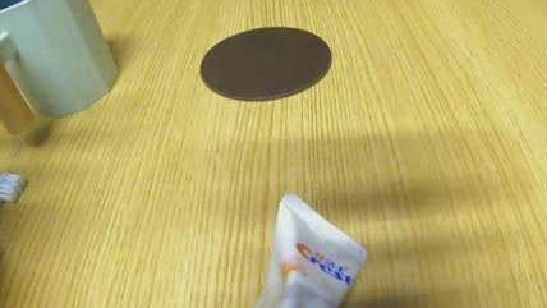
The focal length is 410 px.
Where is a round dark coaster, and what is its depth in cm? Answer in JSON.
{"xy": [265, 64], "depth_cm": 26.8}
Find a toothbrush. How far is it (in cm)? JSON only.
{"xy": [9, 185], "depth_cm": 21.7}
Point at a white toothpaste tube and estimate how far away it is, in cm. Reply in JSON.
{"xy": [316, 262], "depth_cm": 15.2}
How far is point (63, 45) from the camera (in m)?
0.224
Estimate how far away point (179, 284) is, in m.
0.171
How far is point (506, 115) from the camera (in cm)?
20.8
